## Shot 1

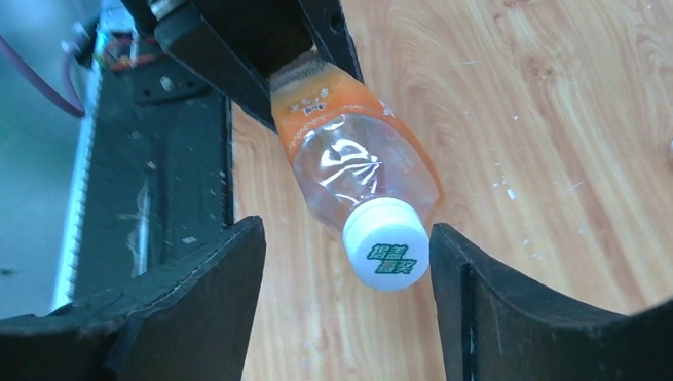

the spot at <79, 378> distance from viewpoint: 59 mm
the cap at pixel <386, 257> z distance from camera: 155 mm
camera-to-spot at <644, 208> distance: 303 mm
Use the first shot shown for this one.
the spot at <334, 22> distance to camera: 210 mm
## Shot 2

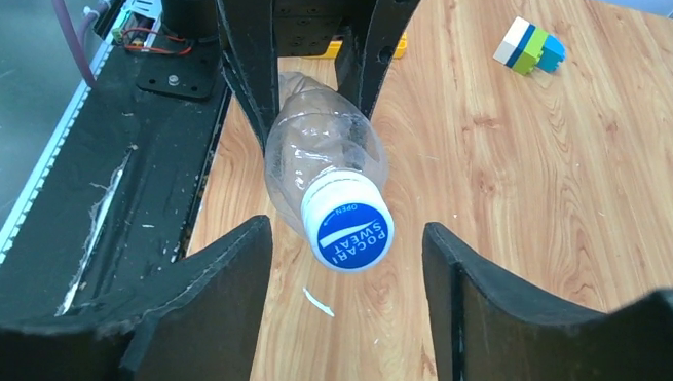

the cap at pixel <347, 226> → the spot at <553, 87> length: 516 mm
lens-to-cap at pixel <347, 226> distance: 148 mm
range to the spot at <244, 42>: 190 mm
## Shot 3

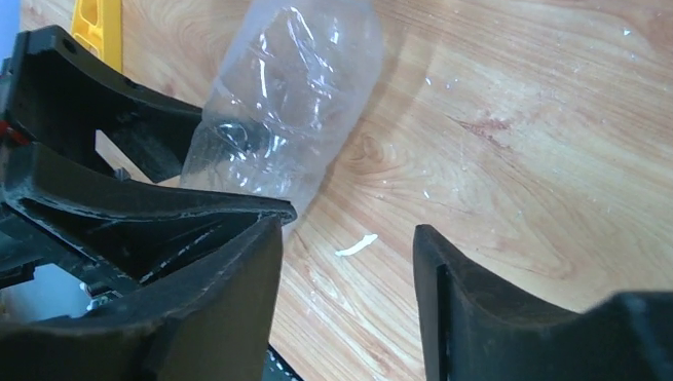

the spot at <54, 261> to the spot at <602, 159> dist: 223 mm
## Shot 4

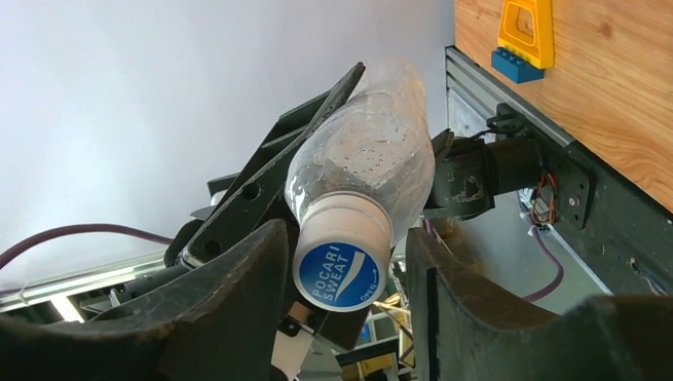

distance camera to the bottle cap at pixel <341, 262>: 130 mm
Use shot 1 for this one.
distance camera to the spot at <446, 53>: 390 mm
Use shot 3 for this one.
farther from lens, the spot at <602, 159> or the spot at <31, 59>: the spot at <31, 59>
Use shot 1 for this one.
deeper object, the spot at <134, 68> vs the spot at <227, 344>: the spot at <134, 68>
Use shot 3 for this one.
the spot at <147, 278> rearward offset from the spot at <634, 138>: 50 mm
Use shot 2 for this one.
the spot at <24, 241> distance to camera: 348 mm
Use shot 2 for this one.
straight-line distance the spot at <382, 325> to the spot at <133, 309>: 310 mm
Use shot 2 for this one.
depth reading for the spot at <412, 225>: 415 mm
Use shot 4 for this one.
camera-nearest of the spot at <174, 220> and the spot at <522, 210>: the spot at <522, 210>
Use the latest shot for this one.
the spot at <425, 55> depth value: 730 mm
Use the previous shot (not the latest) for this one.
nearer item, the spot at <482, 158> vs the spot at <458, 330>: the spot at <458, 330>
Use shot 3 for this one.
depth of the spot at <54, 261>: 189 mm
